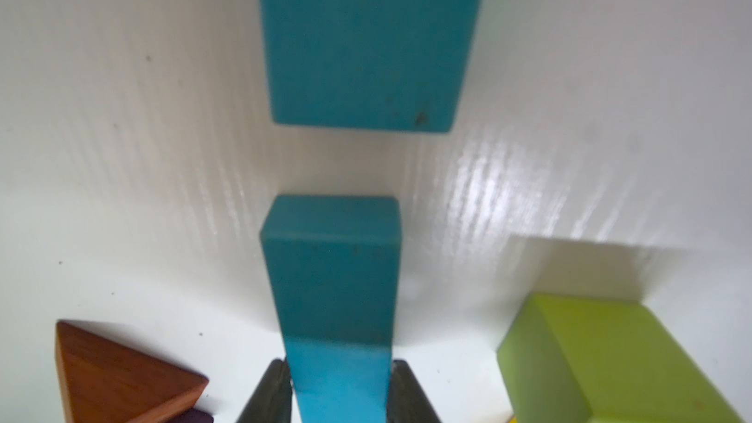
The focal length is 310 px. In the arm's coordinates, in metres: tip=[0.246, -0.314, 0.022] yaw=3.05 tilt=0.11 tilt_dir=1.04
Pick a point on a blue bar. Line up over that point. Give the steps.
Blue bar: pixel (331, 269)
Going straight down, the gripper lands at: (339, 375)
Offset right in the image ~ -0.001 m
Offset up in the image ~ 0.045 m
Image right, in the arm's axes = (cos(yaw), sin(yaw)) = (cos(3.05), sin(3.05)) = (-0.996, 0.091)
Image up, in the arm's axes = (-sin(yaw), cos(yaw)) = (-0.091, -0.996)
Move = offset right * image right + offset up * image up = -0.001 * (-0.996, 0.091) + 0.045 * (-0.091, -0.996) = (-0.003, -0.045) m
New position = tip + move = (0.246, -0.314) + (-0.003, -0.045) = (0.243, -0.359) m
Length of the move = sqrt((-0.003)**2 + (-0.045)**2) = 0.045 m
Lined up before the move (within 0.02 m)? 0.045 >= 0.02, so no
